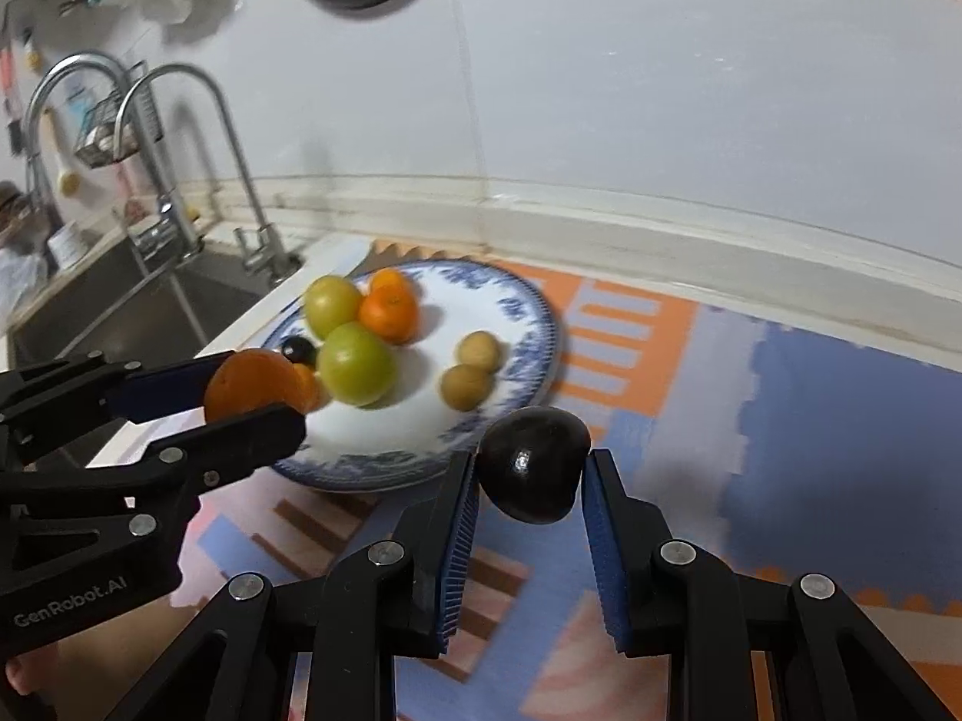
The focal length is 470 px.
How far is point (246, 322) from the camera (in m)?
0.372
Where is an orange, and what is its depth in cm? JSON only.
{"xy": [254, 385], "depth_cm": 14.2}
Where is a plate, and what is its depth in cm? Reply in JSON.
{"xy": [535, 315], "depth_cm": 30.9}
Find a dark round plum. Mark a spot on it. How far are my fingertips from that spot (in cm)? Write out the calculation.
Where the fingertips would meet: at (534, 466), depth ~ 12.9 cm
Dark round plum: at (535, 473), depth ~ 11.1 cm
Forward = object depth - fingertip depth = 11.1 - 12.9 = -1.8 cm
Right of the fingertips ~ 0.0 cm
Down from the fingertips ~ -0.3 cm
Distance = sqrt(forward**2 + right**2 + down**2) = sqrt((-1.8)**2 + 0.0**2 + (-0.3)**2) = 1.8 cm
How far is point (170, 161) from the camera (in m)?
0.625
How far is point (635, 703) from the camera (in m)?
0.137
